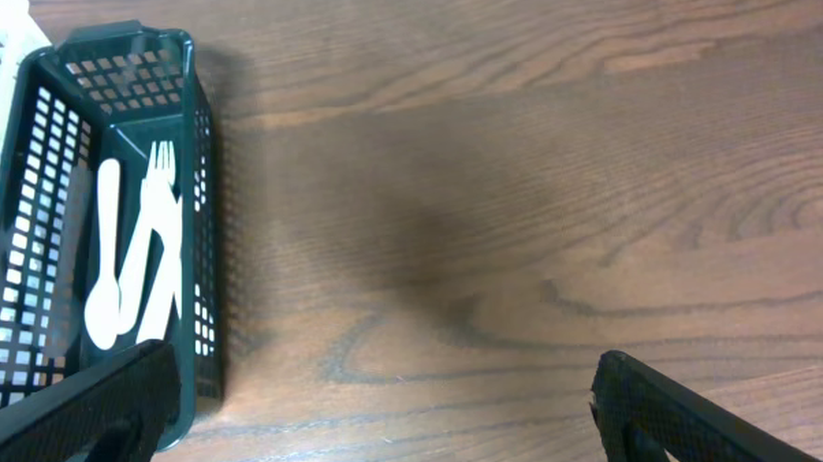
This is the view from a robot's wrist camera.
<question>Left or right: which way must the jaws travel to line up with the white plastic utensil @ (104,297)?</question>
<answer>left</answer>
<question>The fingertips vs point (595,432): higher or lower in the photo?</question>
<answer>higher</answer>
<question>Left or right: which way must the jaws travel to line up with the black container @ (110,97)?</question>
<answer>left</answer>
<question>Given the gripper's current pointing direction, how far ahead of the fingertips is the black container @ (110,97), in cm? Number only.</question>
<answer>31.1</answer>
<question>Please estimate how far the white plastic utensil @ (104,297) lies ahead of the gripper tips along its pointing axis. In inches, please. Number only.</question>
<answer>8.0</answer>
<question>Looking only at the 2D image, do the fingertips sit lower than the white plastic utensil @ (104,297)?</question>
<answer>yes</answer>
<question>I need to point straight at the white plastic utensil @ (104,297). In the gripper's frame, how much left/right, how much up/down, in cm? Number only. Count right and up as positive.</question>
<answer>(-20.9, -12.0)</answer>
